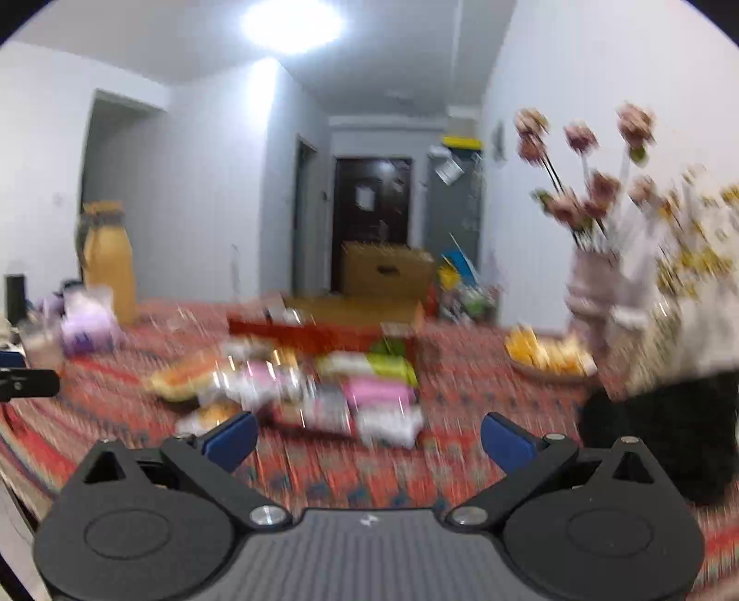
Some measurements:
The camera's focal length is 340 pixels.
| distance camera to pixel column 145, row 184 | 291 cm |
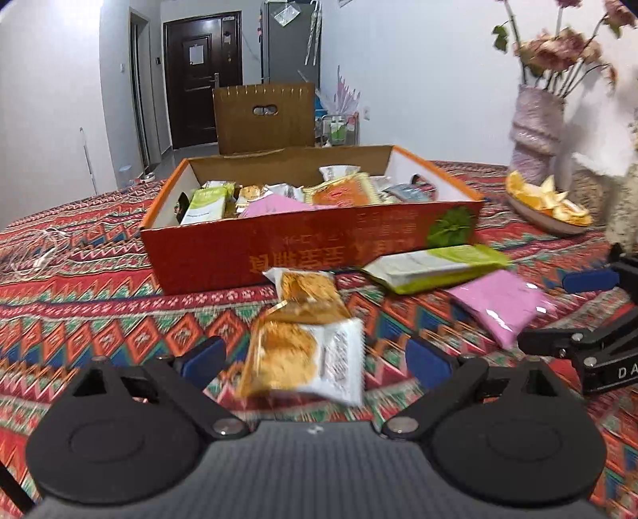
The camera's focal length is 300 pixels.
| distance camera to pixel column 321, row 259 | 27 cm |
